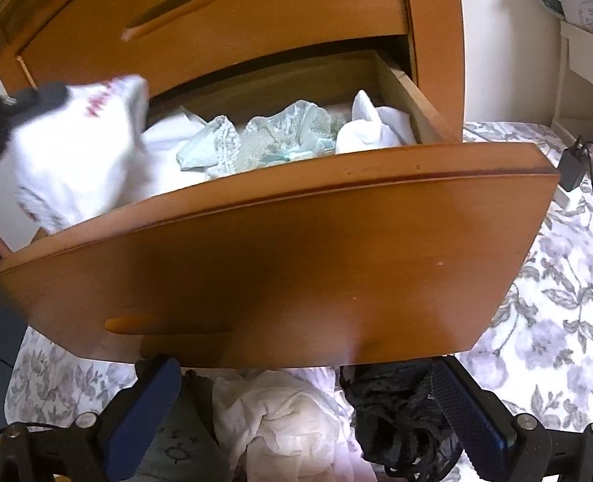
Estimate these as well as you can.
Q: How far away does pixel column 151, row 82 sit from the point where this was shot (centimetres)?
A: 23.7
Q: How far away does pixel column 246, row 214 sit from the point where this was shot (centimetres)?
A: 9.1
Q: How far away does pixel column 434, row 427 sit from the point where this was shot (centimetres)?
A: 19.7
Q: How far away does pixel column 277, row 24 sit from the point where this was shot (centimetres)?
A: 20.2
